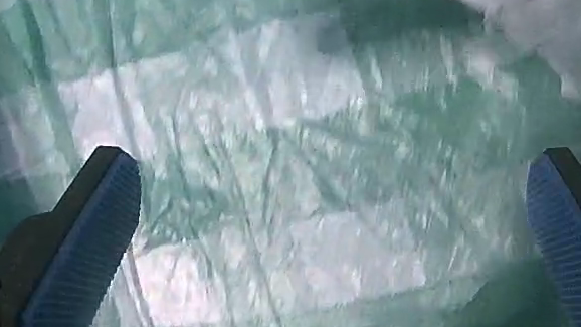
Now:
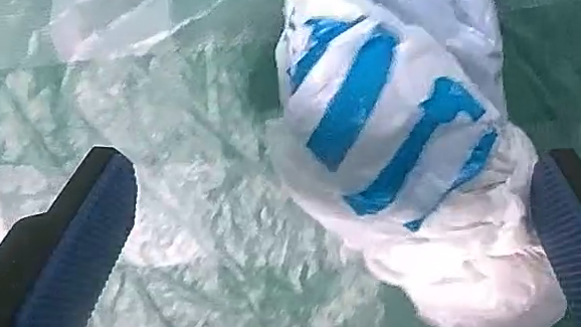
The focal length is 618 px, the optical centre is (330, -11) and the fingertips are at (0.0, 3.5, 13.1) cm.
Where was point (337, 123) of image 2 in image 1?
out of view
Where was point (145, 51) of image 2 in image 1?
out of view
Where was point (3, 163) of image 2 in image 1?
[144, 57]
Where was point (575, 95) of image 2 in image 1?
out of view
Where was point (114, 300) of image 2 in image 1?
[266, 175]
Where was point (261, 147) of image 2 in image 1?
out of view
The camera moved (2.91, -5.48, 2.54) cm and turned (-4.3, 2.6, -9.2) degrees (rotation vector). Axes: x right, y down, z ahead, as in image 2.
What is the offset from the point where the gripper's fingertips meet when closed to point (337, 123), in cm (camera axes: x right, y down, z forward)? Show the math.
In image 1: out of view, so can't triangulate
Estimated depth ≈ 10.4 cm
Right of the camera = (x − centre x) × depth / focal length = (337 − 330) × 10.4 / 618 = 0.1 cm
Down from the camera = (y − centre y) × depth / focal length = (123 − (-11)) × 10.4 / 618 = 2.3 cm
From the fingertips = (right, down, depth) − fingertips = (0.1, 2.3, 10.4) − (0.0, 3.5, 13.1) = (0.1, -1.2, -2.7) cm
Is that point where the fingertips would close? no
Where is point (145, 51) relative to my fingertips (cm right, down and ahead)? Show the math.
In image 1: out of view, so can't triangulate
Estimated depth ≈ 15.5 cm
Right of the camera ≈ -4.8 cm
Down from the camera ≈ 1.6 cm
From the fingertips = (right, down, depth) − fingertips = (-4.8, 1.6, 15.5) − (0.0, 3.5, 13.1) = (-4.8, -1.9, 2.4) cm
Is that point where the fingertips would close? no
